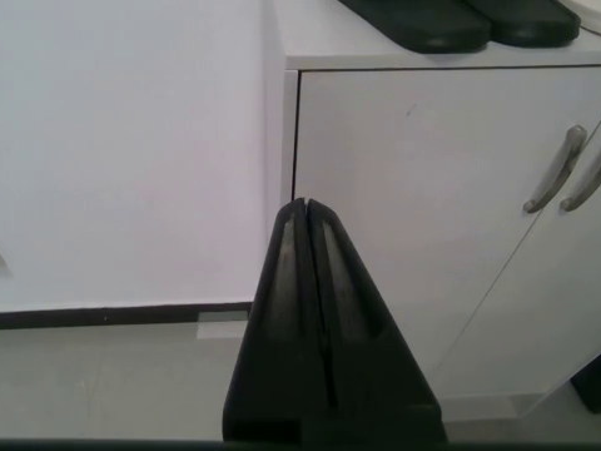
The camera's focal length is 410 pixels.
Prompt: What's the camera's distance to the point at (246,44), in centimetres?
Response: 50.6 cm

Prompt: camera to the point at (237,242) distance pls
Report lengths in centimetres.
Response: 74.5 cm

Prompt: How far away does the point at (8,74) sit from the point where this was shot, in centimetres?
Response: 49.5 cm

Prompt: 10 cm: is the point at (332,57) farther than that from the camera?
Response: yes

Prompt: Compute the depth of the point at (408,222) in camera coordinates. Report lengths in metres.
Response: 0.382 m

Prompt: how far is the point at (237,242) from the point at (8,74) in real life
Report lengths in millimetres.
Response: 422 mm

